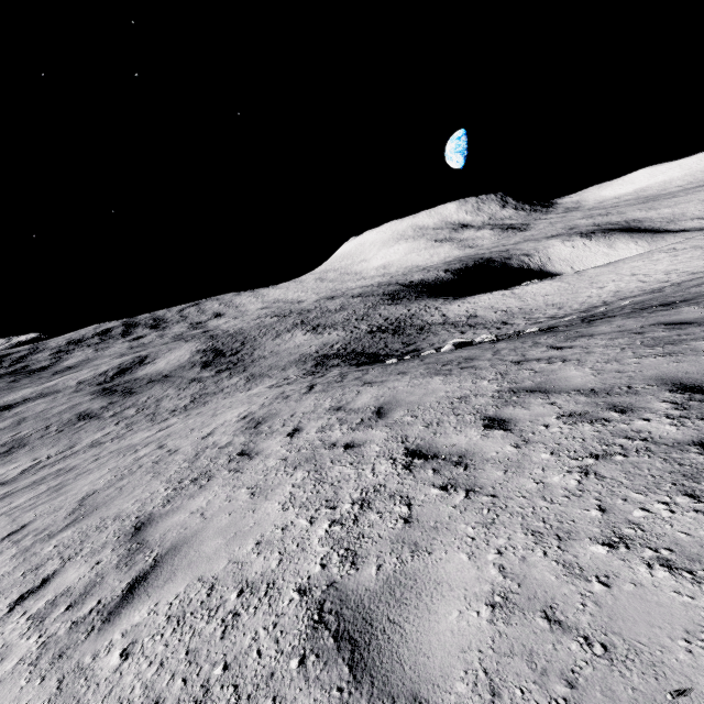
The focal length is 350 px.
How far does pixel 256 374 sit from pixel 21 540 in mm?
32395

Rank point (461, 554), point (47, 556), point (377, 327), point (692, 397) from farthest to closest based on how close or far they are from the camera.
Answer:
point (377, 327)
point (47, 556)
point (692, 397)
point (461, 554)

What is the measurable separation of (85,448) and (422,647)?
28361 millimetres

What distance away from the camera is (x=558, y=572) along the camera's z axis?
6.42ft

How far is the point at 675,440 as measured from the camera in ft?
9.22

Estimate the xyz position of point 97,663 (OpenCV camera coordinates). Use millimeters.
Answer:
(-1827, 2237, 2525)

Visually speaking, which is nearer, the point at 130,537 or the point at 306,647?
the point at 306,647

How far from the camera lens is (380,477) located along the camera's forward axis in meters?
3.79

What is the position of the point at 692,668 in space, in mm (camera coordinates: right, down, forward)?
(1303, 1211, 1348)

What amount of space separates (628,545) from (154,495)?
21.9ft

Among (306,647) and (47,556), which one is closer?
(306,647)

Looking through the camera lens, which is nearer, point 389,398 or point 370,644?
point 370,644

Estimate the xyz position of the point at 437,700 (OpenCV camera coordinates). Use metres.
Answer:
(0.37, 1.51, 1.53)

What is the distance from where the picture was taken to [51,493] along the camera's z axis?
10148 mm

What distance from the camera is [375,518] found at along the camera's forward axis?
3.06 m

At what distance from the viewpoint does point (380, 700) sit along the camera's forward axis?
1.61 m

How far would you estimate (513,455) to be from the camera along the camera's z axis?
133 inches

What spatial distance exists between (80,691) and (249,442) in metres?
5.27

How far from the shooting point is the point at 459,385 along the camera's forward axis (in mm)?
6543

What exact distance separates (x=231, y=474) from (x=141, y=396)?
42.8 meters

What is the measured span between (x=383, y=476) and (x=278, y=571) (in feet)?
4.61

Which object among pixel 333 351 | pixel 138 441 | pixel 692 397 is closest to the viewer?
pixel 692 397

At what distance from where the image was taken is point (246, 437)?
812 centimetres
